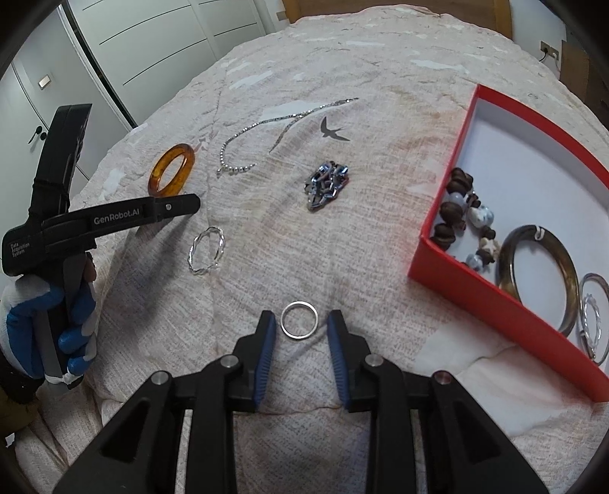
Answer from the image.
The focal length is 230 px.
I'm wondering how far the point at 179,319 is from the point at 218,377. In centimetres, please. Write numbers in words.
ten centimetres
Which lies at a shorter distance from the camera: the point at 179,319 or the point at 218,377?
the point at 218,377
If I'm looking through this camera, how far away is the point at 420,74? In centimetres, please. Write numbers in words.
twenty-four centimetres
Can you tell how far the point at 244,165 is from the camera? In centimetres, please. Write numbers in words.
nineteen centimetres
Does the point at 187,181 appear deeper in the image than the point at 247,317? Write 1 for yes and 0 for no.
1
What's the z-distance of the point at 133,161 from the camera? In centimetres, please. Write numbers in words.
thirty-one centimetres
